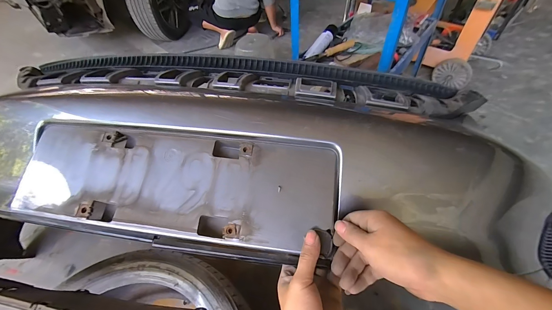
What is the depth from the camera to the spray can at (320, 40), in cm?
98.2
